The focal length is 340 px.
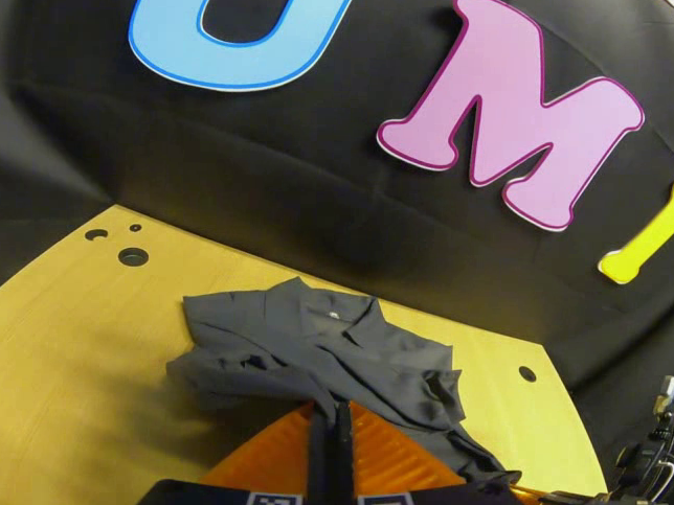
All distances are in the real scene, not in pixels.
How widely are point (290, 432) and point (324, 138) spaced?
0.383 metres

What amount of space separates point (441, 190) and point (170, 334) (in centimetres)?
43.1

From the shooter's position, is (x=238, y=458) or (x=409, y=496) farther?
(x=238, y=458)

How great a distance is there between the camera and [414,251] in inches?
20.68

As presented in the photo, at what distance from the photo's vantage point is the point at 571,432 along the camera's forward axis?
1.380ft

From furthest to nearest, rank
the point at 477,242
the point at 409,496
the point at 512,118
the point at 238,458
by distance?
the point at 477,242, the point at 512,118, the point at 238,458, the point at 409,496

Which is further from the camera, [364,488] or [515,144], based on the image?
[515,144]

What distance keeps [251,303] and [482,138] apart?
0.426 m

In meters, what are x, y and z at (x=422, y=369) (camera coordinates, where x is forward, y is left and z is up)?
(0.478, -0.133, -0.205)

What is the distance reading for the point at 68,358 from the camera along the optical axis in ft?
0.955

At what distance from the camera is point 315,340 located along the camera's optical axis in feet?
1.559

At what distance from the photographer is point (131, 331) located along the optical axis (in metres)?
0.374

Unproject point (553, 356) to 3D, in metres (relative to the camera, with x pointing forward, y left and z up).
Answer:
(0.673, -0.539, -0.290)

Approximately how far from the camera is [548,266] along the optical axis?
503mm

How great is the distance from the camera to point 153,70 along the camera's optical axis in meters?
0.338

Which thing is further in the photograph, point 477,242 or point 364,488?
point 477,242

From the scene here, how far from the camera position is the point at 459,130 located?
1.231 ft

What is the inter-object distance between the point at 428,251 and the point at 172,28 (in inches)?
20.84

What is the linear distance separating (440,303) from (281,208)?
35.6 centimetres

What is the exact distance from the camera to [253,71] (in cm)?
34.3

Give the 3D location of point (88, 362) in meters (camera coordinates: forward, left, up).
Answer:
(0.302, 0.299, -0.149)

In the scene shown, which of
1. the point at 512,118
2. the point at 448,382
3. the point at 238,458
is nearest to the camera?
the point at 238,458

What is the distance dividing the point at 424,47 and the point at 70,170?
65.2 cm
